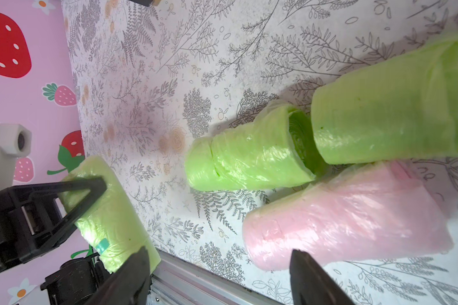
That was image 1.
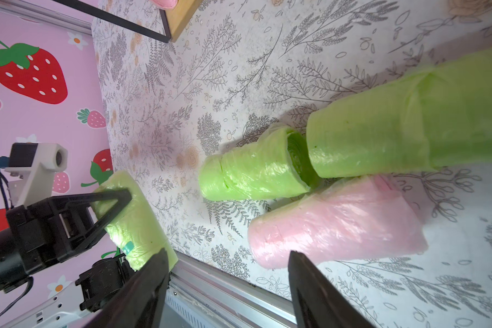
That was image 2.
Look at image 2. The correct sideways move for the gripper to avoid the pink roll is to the left.
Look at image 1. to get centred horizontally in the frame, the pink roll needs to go left.
